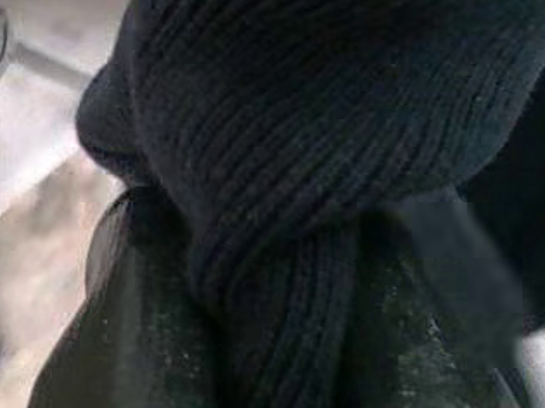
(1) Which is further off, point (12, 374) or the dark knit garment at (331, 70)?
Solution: I think point (12, 374).
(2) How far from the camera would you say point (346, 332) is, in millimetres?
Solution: Looks like 61 millimetres.
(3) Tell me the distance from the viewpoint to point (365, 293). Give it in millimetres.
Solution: That's 63 millimetres.
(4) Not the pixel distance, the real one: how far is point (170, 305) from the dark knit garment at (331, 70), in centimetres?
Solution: Close to 2.4 centimetres.
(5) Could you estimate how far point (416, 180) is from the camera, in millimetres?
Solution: 63 millimetres from the camera.
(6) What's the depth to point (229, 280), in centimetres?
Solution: Depth: 6.0 centimetres.
